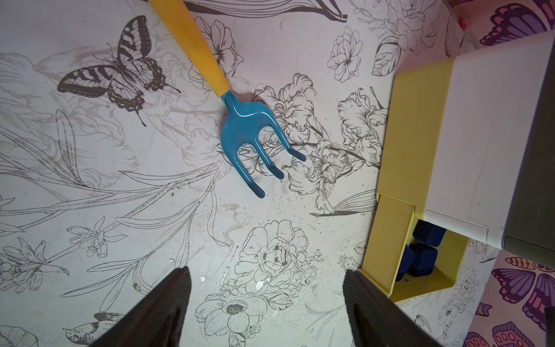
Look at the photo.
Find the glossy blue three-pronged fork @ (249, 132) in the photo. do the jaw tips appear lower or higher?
lower
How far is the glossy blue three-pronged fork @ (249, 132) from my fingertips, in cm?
15.9
